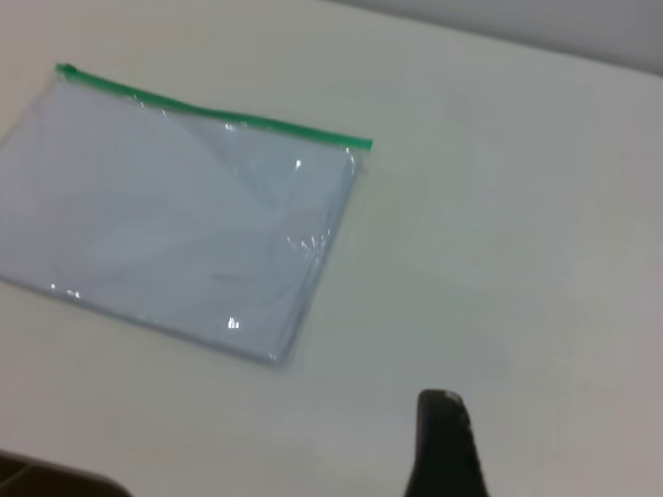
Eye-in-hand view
Give me the range from the camera to the spot at x=190, y=220.
Answer:
~57.1cm
Of the two, the spot at x=572, y=236 and the spot at x=382, y=393, which is closest to the camera?
Answer:
the spot at x=382, y=393
Camera distance of the spot at x=271, y=430?
Answer:
~48.0cm
How far does the spot at x=518, y=154 lie from the point of view of this shot?
Answer:
~65.1cm
Is the spot at x=25, y=22 at less than 100cm from the camera?
Answer:
yes
From the camera, how far is the spot at x=591, y=217?
Answer:
~61.7cm
Taking depth into account, what's the distance between the spot at x=25, y=22 and the spot at x=518, y=154?
Answer:
~50.9cm
